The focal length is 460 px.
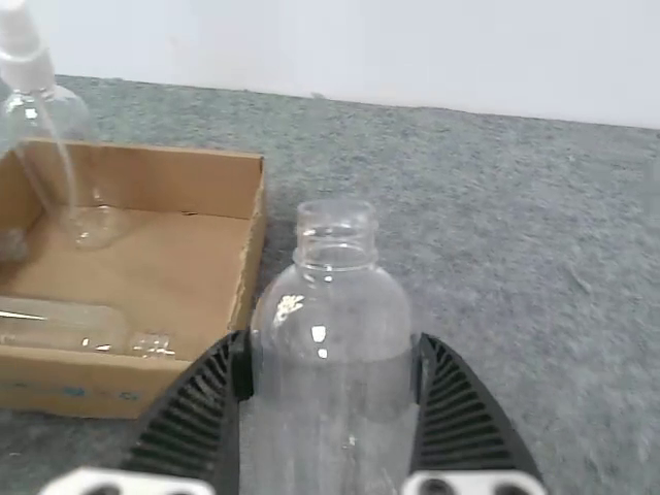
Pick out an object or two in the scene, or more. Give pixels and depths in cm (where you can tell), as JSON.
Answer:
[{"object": "clear bottle", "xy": [332, 330]}, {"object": "box", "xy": [156, 175], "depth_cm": 29.4}]

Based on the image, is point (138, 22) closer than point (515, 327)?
No

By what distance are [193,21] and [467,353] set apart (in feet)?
1.157

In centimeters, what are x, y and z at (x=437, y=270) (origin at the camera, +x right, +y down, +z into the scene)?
(6.2, 1.4, 29.4)

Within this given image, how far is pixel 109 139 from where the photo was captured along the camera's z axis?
1.208ft

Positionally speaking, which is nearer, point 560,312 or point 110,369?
point 110,369

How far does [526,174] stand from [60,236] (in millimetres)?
331

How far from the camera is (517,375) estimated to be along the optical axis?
9.79 inches

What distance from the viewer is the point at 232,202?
0.996ft

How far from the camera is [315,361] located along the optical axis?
112 mm

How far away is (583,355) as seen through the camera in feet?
0.851

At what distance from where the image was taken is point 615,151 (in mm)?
393

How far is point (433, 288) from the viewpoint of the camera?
28.5cm

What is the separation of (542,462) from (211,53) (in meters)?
0.399

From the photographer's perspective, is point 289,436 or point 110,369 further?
point 110,369

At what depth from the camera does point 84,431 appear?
8.56 inches

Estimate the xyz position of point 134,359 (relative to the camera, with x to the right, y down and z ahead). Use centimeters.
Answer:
(-8.2, 4.4, 18.6)

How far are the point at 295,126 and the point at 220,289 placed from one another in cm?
17.6
